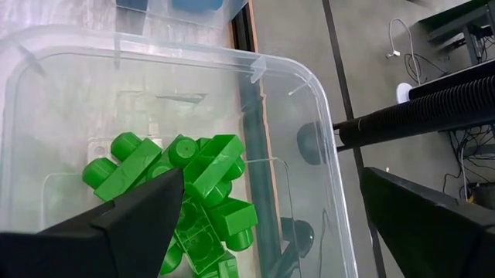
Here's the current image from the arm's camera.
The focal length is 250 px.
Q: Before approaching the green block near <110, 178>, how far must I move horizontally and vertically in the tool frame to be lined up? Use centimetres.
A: left: 12.2 cm / down: 4.8 cm
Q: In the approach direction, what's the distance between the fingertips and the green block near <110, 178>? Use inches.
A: roughly 3.5 in
